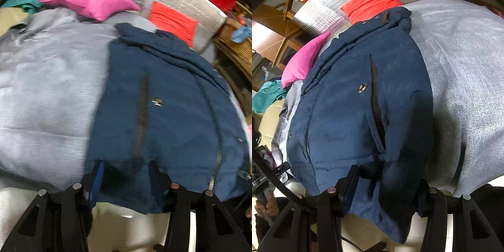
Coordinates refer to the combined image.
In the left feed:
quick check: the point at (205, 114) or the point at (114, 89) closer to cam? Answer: The point at (114, 89)
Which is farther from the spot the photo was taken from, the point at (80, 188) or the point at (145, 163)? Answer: The point at (145, 163)
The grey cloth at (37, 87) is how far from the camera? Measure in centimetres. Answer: Approx. 14.2 cm
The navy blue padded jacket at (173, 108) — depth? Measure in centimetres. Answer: Approx. 16.0 cm
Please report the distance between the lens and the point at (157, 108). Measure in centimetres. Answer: Approx. 14.9 cm
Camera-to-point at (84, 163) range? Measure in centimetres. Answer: Approx. 11.9 cm
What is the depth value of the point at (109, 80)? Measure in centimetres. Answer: Approx. 15.7 cm
